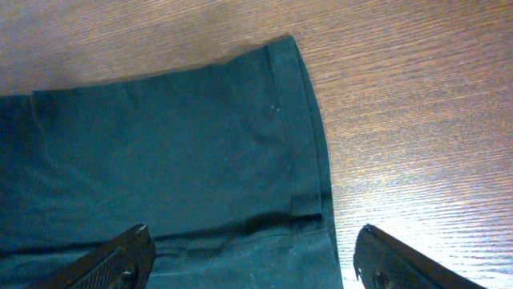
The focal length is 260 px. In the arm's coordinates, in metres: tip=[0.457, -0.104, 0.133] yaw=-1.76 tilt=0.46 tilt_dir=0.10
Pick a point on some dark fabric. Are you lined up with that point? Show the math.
Dark fabric: at (180, 152)
Spot straight below the gripper: (276, 185)
Offset right in the image ~ -0.090 m
Offset up in the image ~ 0.029 m
Image right, in the arm's axes = (cos(yaw), sin(yaw)) = (cos(-1.76), sin(-1.76)) = (-0.188, -0.982)
Image up, in the arm's axes = (-sin(yaw), cos(yaw)) = (0.982, -0.188)
Move = offset right * image right + offset up * image up = -0.090 * (-0.188, -0.982) + 0.029 * (0.982, -0.188) = (0.045, 0.083) m
New position = tip + move = (0.457, -0.104) + (0.045, 0.083) = (0.502, -0.021) m
Distance to move = sqrt(0.045**2 + 0.083**2) = 0.094 m
Lined up (within 0.02 m)? 0.094 >= 0.02, so no
